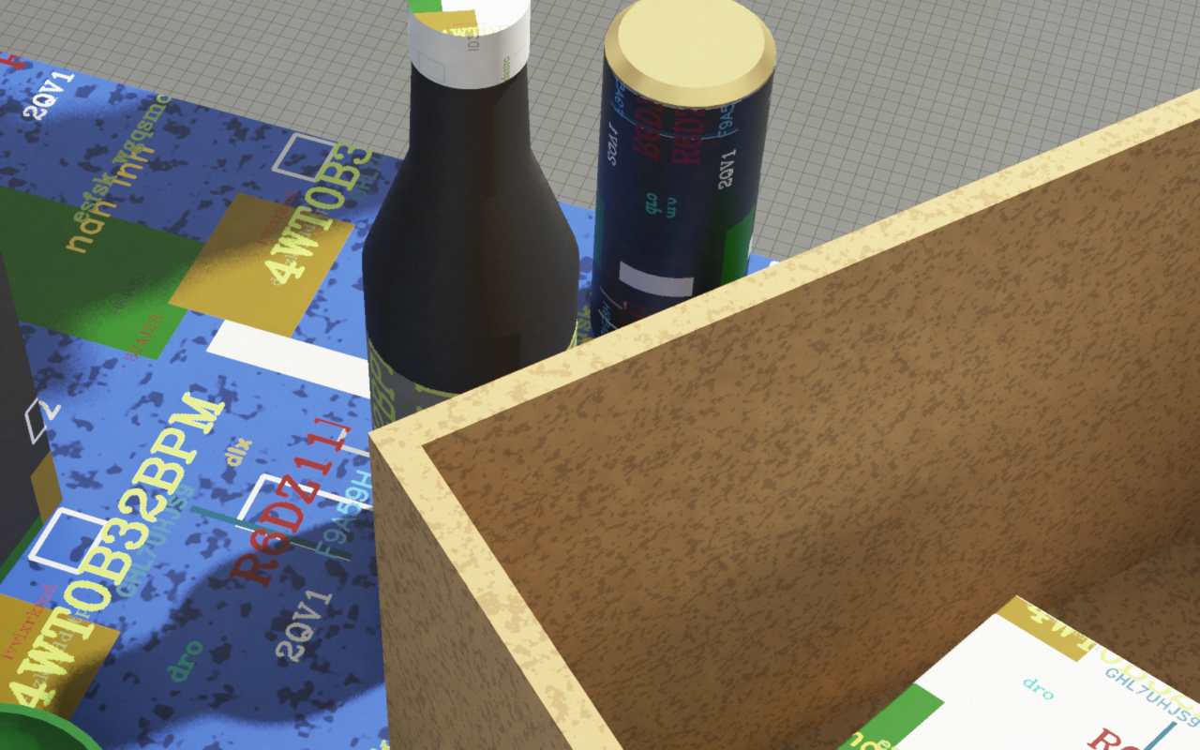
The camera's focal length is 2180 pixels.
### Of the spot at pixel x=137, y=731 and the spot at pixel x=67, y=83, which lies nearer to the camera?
spot at pixel x=137, y=731

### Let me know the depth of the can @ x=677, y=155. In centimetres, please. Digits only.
67.0

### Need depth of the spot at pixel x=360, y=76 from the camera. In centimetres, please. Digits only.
178.4

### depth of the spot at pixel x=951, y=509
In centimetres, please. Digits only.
60.6

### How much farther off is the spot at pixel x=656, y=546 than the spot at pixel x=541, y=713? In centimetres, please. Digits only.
11.7

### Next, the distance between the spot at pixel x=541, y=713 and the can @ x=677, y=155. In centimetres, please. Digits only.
28.7

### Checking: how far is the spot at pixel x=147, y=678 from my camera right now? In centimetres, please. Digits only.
66.9

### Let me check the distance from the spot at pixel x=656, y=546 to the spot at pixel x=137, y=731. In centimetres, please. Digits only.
20.7

